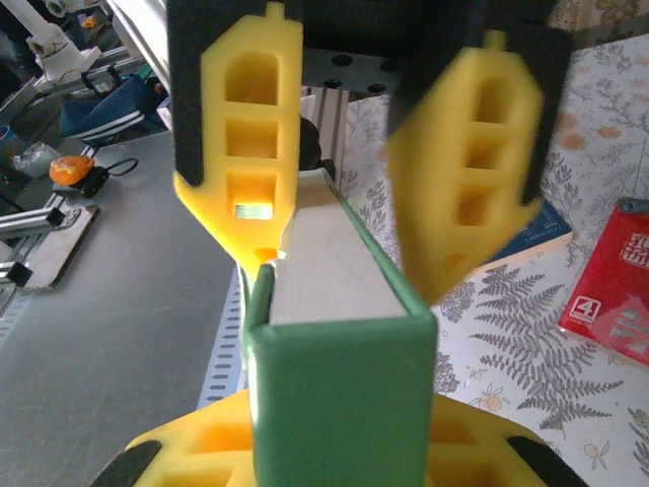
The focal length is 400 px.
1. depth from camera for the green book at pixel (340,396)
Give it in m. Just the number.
0.035
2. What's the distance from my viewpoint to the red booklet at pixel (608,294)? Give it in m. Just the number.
0.326
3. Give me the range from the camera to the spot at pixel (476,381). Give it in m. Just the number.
0.326
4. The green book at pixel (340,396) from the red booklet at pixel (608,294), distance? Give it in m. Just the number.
0.373
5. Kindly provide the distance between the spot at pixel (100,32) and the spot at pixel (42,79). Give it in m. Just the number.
0.298
